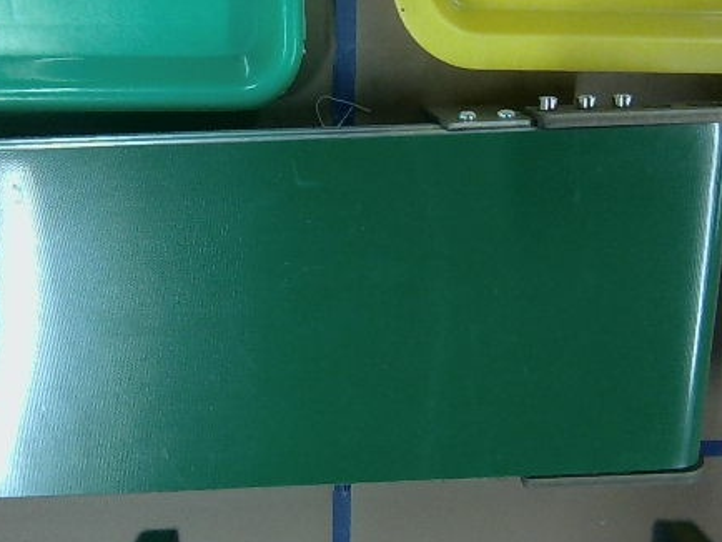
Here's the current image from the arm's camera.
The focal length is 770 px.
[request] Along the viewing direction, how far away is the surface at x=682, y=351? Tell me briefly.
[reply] The depth is 0.320 m.
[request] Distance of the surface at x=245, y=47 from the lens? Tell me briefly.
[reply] That's 0.337 m.
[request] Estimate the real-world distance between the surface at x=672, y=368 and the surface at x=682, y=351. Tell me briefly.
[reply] ~0.008 m
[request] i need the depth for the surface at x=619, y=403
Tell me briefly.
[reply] The surface at x=619, y=403 sits about 0.326 m away.
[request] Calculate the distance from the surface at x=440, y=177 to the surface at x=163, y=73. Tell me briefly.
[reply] Straight line: 0.130 m.
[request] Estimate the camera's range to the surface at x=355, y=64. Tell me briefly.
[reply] Roughly 0.345 m from the viewpoint.
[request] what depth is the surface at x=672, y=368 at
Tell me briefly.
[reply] Roughly 0.322 m.
